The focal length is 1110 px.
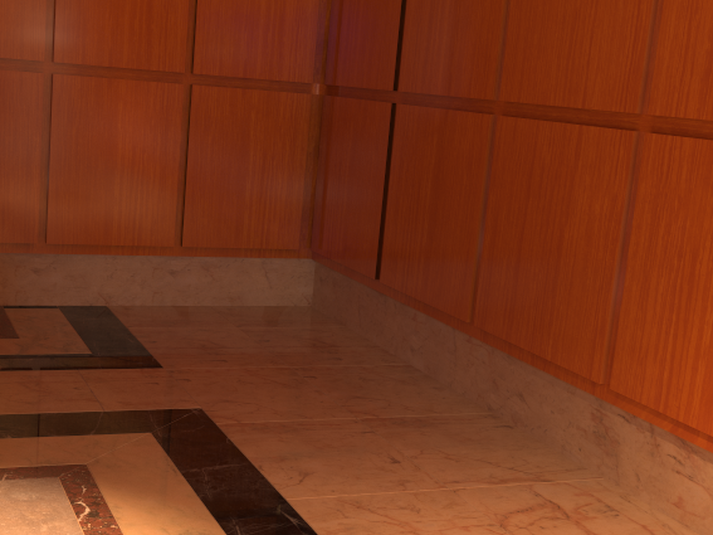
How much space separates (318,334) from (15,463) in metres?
2.10

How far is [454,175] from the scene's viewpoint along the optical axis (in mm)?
4181

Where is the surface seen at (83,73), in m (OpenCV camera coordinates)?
(-1.21, -0.86, 4.90)

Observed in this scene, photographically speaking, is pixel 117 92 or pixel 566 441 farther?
pixel 117 92

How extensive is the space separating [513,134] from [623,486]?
123cm

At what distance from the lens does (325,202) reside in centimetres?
531

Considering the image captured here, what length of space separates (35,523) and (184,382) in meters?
1.37

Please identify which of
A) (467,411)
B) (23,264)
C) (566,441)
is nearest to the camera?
(566,441)

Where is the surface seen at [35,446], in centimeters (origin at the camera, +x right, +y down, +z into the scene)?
(-94, 52, 320)

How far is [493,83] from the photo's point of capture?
12.9 feet

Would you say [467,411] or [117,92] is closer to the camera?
[467,411]

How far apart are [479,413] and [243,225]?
70.8 inches

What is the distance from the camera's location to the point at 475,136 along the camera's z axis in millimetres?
4048

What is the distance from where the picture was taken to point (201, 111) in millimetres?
5124

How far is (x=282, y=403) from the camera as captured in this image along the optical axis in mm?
3866

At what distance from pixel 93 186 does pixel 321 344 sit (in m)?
1.26

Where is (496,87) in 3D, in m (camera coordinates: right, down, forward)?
(0.49, -0.63, 3.95)

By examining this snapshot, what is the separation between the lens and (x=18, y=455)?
3.11 m

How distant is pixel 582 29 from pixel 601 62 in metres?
0.15

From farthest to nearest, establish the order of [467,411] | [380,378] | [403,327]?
1. [403,327]
2. [380,378]
3. [467,411]

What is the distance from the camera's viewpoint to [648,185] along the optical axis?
3.18 m

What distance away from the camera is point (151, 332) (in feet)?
15.4

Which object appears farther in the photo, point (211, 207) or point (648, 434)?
point (211, 207)
